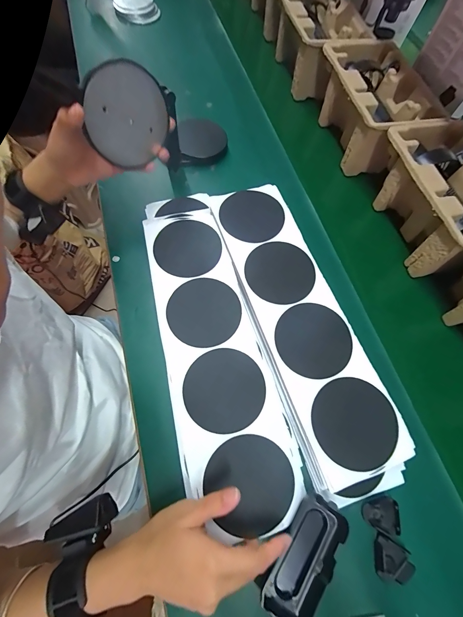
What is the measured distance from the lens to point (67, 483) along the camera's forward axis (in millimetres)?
353

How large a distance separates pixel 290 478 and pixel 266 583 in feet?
0.331

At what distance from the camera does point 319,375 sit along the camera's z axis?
0.328m

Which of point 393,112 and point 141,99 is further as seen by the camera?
point 393,112

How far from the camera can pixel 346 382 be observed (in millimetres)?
327

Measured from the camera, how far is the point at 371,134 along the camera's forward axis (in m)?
0.443

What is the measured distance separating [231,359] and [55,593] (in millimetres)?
264

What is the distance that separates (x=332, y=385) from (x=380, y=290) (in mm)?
265

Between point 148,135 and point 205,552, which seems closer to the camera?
point 205,552

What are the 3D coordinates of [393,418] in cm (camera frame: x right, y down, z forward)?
(18.2, 12.3, 31.3)

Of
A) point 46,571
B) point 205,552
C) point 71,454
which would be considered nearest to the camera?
point 205,552

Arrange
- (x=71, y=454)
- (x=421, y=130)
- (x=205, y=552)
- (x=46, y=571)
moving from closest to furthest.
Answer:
(x=205, y=552) → (x=46, y=571) → (x=71, y=454) → (x=421, y=130)

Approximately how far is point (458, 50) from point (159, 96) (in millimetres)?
548

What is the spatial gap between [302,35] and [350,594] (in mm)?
834

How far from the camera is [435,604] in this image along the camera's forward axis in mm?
293

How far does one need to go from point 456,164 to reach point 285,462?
1.649 feet

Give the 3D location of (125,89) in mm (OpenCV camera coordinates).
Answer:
(-110, -229, 292)

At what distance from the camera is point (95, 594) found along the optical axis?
247 mm

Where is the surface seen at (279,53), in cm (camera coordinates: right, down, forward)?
(11.1, -59.5, 65.5)

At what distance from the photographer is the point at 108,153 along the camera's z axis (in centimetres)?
31.5

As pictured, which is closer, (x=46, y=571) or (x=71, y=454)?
(x=46, y=571)

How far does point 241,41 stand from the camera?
2.769ft

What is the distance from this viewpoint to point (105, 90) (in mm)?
283
